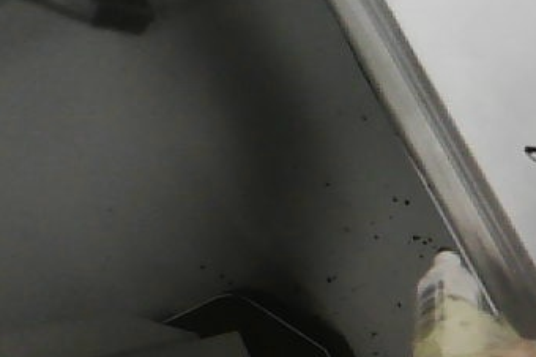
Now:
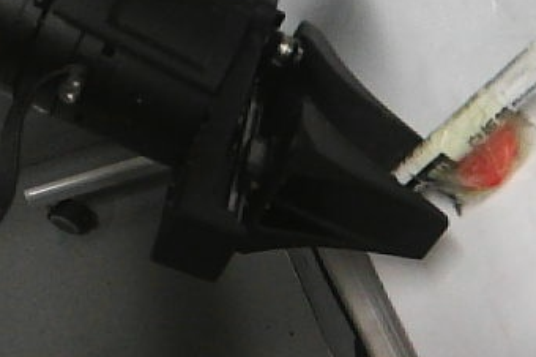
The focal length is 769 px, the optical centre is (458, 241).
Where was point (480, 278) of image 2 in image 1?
[535, 26]
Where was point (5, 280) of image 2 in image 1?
[75, 81]
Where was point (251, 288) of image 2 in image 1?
[317, 72]
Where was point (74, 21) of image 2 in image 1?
moved
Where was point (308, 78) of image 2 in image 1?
out of view
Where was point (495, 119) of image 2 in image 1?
out of view
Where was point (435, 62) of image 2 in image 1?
out of view
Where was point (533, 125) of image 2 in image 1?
out of view
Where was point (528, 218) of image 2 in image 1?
out of view
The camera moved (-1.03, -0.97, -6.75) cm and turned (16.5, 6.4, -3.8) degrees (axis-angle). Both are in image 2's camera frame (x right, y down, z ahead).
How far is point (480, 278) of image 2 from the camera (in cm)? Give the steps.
Match in image 1: (535, 26)
Lens distortion: small
Without the rotation = (535, 26) rotated by (-16.5, -6.4, 3.8) degrees = (453, 256)
Parallax in x = 453 - 480 = -27 px
Pixels from centre = 453 - 458 = -5 px
Depth = (focal length · move right - pixels from centre · move ahead) / parallax = (769 · (-1.03) - (-5) · (-6.75)) / (-27) = (-792.07 - 33.75) / (-27) = -825.82 / (-27) = 30.6 cm
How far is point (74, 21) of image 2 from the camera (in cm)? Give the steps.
Match in image 1: it moved, so can't triangulate
Estimated depth ≈ 21.7 cm
